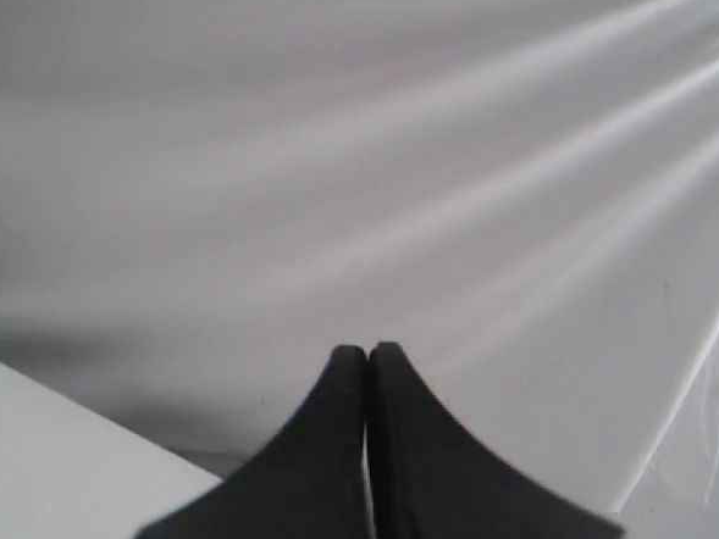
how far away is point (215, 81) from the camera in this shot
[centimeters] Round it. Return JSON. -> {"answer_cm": 54}
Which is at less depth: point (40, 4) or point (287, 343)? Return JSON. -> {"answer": "point (40, 4)"}
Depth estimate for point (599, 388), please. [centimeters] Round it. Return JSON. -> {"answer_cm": 72}
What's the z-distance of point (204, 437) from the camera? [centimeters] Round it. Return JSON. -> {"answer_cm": 75}
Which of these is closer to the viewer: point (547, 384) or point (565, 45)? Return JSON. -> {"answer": "point (565, 45)"}
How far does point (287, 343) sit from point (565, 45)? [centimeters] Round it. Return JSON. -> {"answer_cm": 43}
